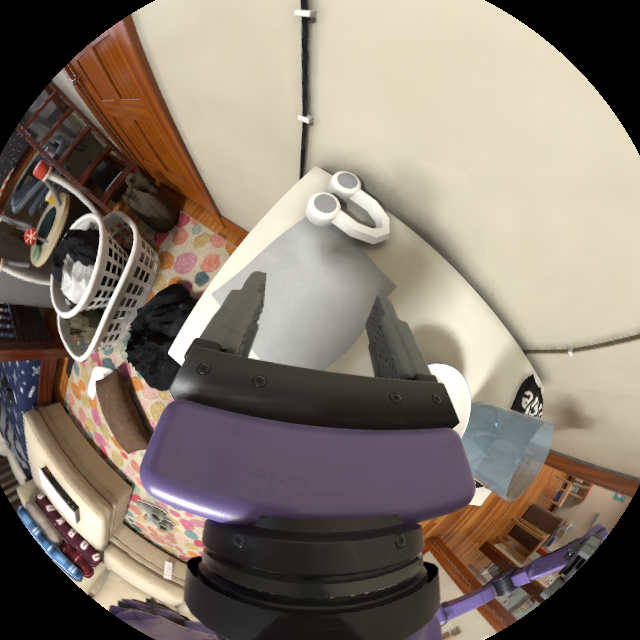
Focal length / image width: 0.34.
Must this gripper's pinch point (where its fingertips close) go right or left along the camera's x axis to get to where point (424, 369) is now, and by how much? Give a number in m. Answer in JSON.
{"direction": "right", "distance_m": 0.050}

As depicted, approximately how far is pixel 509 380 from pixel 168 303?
116.7cm

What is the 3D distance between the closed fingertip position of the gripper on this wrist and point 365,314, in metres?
0.140

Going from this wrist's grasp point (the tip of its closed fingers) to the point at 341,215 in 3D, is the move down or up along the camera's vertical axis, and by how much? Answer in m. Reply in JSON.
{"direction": "up", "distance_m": 0.121}

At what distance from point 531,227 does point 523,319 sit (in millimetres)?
215

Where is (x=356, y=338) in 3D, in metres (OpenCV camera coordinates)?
(0.047, 0.024, 0.275)

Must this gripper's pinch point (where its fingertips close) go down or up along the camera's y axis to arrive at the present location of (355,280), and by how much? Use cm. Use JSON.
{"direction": "up", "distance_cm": 3.8}

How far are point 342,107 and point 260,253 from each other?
225 mm

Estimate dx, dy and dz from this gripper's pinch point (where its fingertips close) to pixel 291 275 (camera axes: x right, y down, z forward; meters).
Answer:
(-0.036, -0.043, 0.117)

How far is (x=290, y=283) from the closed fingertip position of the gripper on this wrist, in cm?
12.6

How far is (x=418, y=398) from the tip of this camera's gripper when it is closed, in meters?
0.102

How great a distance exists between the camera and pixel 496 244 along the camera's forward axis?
0.221m

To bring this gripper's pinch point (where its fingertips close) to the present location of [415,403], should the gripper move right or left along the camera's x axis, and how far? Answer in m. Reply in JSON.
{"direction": "right", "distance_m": 0.032}

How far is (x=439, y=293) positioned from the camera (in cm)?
29.9

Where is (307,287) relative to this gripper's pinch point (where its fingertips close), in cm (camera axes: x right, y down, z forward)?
(-1.5, -2.7, 11.9)

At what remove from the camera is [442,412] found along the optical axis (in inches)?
2.45

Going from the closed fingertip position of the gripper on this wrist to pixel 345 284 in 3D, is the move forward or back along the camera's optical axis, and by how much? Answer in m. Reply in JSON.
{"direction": "forward", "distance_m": 0.126}

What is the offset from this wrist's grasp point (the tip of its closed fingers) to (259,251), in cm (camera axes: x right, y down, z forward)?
(-7.9, -7.6, 11.5)

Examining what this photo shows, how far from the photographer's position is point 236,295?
0.359 ft

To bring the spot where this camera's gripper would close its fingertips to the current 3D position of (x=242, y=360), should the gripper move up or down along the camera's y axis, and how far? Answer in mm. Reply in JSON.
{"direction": "down", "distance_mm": 27}
